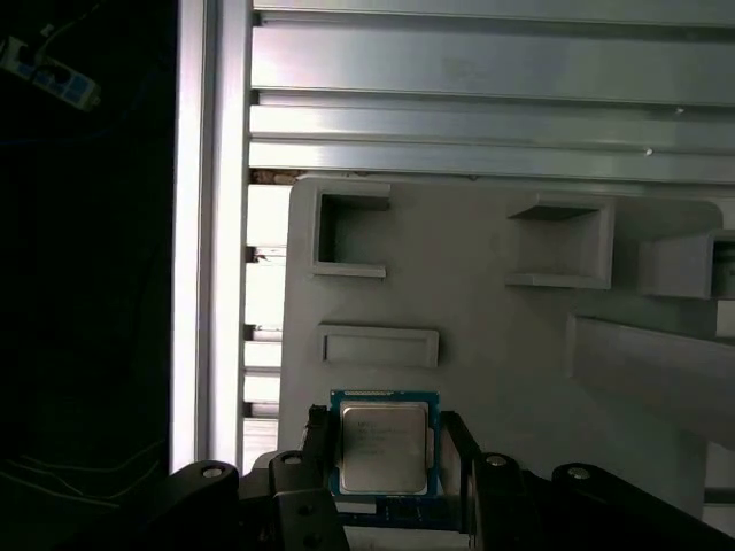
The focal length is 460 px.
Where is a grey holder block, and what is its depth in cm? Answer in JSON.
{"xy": [346, 344], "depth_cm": 21.7}
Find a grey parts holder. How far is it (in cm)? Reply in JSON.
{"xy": [346, 209], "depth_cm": 22.3}
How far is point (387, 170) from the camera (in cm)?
23.1
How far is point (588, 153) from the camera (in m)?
0.232
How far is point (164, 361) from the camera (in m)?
1.065
